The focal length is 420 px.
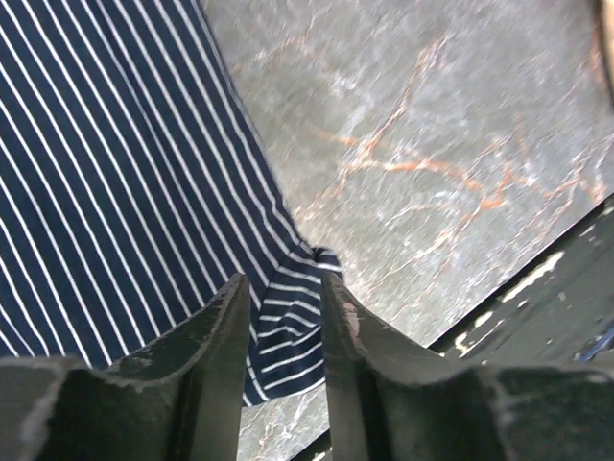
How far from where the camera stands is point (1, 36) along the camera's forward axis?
0.14 metres

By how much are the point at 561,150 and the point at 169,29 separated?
0.21 m

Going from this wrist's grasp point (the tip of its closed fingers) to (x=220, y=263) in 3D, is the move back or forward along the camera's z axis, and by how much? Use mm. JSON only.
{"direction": "forward", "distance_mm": 23}

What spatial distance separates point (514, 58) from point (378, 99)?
83 mm

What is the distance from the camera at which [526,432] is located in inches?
1.24

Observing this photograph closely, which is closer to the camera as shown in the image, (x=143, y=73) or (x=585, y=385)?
(x=585, y=385)

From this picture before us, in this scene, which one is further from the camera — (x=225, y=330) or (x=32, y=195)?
(x=32, y=195)

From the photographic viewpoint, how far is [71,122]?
0.15m

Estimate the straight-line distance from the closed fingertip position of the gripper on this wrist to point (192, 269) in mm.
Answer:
43

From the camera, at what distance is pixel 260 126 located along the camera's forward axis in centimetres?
17.7

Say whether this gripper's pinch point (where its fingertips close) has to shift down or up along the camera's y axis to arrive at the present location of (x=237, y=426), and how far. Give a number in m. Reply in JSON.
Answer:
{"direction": "down", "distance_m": 0.040}

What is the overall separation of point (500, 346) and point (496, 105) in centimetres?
12.5

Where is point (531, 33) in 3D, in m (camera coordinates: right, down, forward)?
(0.118, -0.104, 0.222)

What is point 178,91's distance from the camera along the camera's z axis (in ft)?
0.54

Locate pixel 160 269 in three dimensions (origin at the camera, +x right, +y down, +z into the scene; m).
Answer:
(-0.059, 0.016, 0.164)

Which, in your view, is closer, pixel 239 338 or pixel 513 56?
pixel 239 338

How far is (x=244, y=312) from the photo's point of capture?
5.53 inches

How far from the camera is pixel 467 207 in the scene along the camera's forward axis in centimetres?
21.3

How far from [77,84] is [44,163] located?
3.2 cm

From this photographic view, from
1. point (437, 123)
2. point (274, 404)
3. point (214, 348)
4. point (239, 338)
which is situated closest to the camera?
point (214, 348)

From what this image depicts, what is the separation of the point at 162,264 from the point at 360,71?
0.402ft

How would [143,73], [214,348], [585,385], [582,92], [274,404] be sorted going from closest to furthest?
1. [585,385]
2. [214,348]
3. [143,73]
4. [274,404]
5. [582,92]

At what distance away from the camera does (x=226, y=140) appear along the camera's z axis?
0.562ft

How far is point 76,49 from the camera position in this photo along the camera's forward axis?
151 millimetres

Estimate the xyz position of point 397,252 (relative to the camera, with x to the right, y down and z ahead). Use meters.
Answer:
(0.043, 0.010, 0.200)

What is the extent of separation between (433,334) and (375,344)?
135 millimetres

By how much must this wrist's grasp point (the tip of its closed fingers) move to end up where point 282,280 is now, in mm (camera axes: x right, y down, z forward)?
(-2, 3, 29)
